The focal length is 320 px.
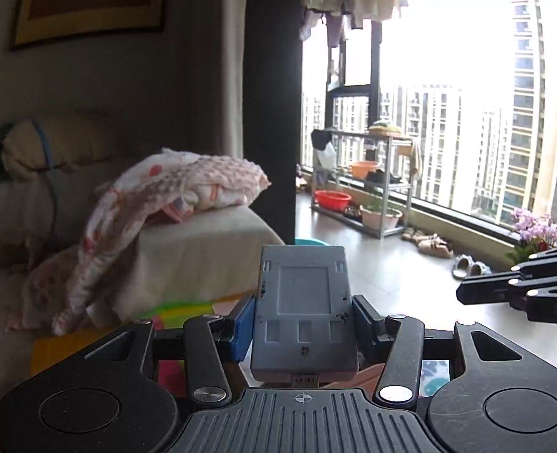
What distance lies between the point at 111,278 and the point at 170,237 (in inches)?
5.86

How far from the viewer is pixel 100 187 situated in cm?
72.2

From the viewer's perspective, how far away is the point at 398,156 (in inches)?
88.42

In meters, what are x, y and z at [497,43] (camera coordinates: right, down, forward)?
(1.497, -1.289, 1.527)

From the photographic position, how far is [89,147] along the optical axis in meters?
0.908

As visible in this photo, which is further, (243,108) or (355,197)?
(355,197)

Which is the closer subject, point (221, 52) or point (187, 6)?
point (221, 52)

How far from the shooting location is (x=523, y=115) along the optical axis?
159.3 centimetres

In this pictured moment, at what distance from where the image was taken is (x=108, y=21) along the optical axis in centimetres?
93.5

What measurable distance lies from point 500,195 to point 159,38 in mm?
2342

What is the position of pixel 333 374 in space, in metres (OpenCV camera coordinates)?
(0.021, 0.057, 0.112)

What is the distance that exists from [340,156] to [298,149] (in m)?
1.770

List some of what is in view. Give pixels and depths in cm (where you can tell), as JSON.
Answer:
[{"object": "flower pot", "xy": [542, 234], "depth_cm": 119.0}, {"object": "metal rack", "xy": [365, 183]}]

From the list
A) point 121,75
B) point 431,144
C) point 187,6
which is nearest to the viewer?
point 187,6

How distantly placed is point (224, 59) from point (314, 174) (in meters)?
2.279

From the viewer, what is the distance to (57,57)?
88.3cm

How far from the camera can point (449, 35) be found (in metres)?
1.816

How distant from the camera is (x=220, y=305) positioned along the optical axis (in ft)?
1.377
